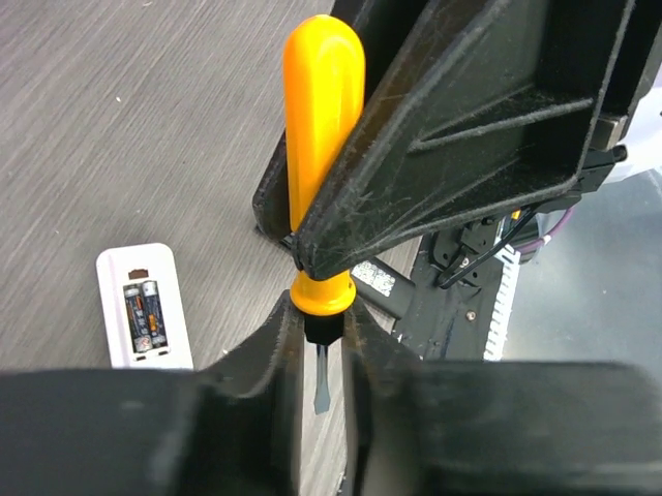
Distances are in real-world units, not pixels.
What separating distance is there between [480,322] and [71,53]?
428 millimetres

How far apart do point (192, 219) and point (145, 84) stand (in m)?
0.12

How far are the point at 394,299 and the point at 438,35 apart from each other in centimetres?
29.6

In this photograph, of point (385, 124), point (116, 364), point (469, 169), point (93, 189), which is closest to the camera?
point (385, 124)

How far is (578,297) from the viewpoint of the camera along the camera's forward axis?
0.49 meters

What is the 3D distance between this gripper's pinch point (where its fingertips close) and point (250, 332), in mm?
181

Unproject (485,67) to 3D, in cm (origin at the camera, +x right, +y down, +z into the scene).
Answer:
(3.4, -4.1, 9.0)

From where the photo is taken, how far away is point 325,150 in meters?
0.09

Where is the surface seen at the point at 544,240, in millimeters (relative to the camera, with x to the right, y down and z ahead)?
(251, -12, 476)

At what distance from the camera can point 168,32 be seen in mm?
340

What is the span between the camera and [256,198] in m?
0.10

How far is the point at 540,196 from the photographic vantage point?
0.357 feet

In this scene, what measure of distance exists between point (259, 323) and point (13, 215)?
0.18 metres

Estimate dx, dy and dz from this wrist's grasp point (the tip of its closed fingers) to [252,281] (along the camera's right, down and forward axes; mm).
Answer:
(-60, 7, 175)

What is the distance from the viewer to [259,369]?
7.8 centimetres

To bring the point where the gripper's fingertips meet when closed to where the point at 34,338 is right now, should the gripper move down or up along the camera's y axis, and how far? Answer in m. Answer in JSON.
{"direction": "down", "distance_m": 0.038}

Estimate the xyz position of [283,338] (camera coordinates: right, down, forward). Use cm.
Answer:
(-1.2, 2.1, 9.8)

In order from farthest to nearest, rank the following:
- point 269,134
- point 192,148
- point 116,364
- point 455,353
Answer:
point 455,353
point 269,134
point 192,148
point 116,364

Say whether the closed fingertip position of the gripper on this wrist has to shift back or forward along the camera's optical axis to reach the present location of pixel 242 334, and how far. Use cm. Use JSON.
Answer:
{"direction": "forward", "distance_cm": 16.1}

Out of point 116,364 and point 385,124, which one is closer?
point 385,124

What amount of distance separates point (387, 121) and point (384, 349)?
49 millimetres

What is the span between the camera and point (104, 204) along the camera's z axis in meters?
0.29

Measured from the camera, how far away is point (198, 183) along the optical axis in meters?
0.32

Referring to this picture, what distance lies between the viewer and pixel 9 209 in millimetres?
264

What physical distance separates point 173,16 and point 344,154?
1.126 feet

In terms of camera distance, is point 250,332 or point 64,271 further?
point 250,332

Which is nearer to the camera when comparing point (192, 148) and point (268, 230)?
point (268, 230)
